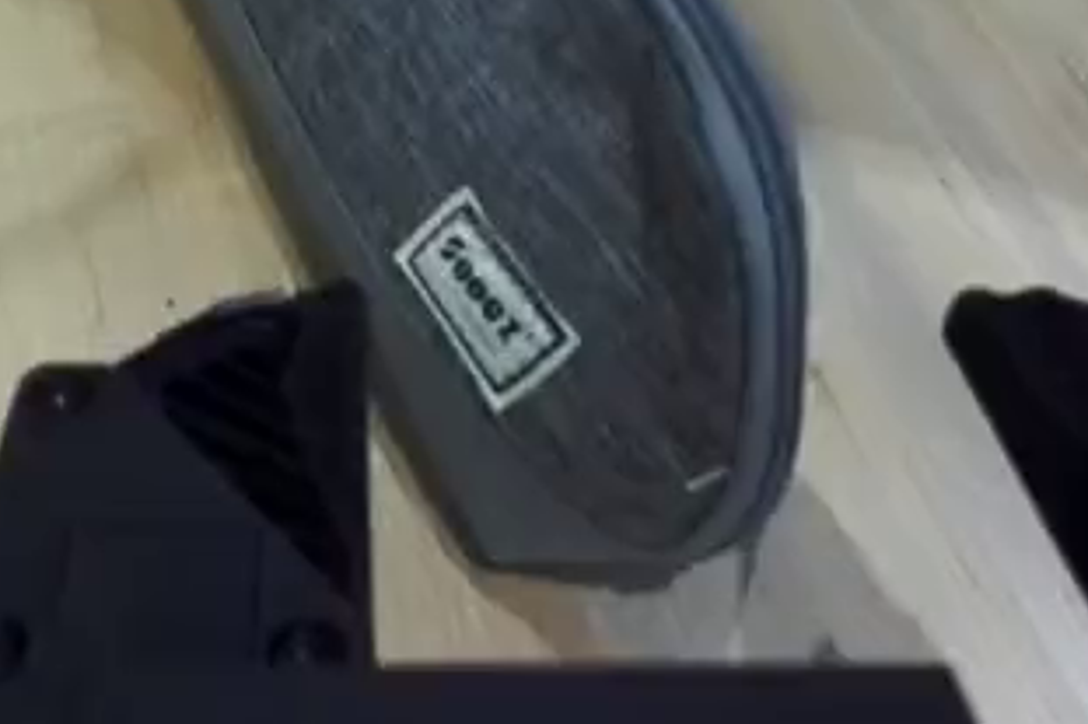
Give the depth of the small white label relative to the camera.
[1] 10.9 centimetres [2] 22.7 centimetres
[2]
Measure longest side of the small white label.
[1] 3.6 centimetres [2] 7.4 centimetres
[1]
